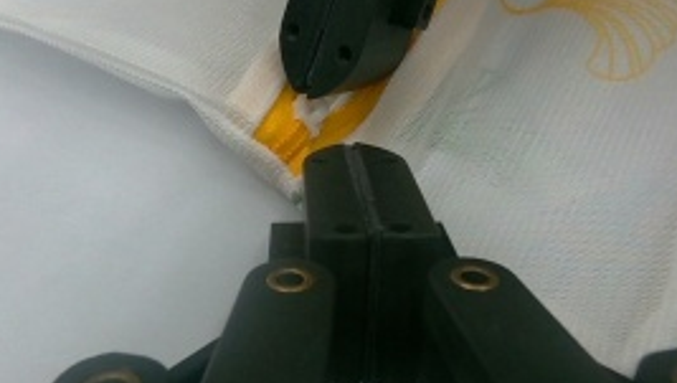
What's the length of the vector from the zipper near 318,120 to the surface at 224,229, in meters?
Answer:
approx 0.031 m
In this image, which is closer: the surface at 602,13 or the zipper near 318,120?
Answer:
The zipper near 318,120, it seems.
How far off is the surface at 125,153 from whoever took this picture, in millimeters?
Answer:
Close to 128 mm.
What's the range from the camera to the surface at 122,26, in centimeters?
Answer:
13.6 cm, roughly.
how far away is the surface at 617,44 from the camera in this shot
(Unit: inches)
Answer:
Depth: 5.3 in.
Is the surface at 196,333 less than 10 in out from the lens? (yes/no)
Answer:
Yes
